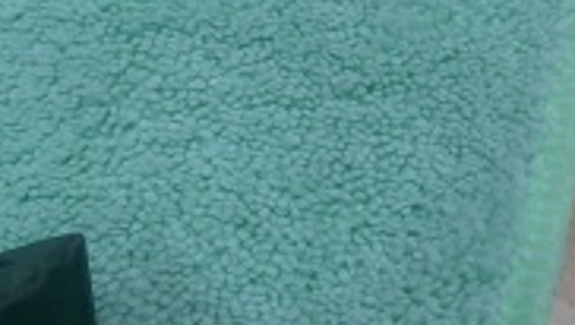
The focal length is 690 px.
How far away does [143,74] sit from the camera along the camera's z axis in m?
0.112

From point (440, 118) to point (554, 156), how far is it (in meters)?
0.018

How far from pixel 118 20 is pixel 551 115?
71mm

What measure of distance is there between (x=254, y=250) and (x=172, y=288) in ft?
0.040

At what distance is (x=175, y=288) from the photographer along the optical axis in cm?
9.4

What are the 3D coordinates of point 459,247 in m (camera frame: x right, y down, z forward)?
(0.024, 0.012, 0.092)

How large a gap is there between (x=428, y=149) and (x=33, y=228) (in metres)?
0.058

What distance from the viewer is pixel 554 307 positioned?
9.2 centimetres

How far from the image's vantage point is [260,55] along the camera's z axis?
111 millimetres

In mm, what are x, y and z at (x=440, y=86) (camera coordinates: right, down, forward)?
(24, -11, 104)

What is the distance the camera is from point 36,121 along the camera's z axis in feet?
0.361

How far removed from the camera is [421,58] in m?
0.107

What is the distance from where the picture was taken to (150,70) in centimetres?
11.2

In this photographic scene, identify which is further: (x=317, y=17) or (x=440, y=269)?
(x=317, y=17)

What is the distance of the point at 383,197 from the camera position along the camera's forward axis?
0.317ft

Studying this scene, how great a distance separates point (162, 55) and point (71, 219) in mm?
30

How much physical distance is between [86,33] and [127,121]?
1.9 cm

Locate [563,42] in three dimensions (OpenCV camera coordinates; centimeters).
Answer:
(4.3, -1.9, 10.5)

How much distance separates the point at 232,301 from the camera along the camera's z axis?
9.3 centimetres

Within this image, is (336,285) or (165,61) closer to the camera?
(336,285)
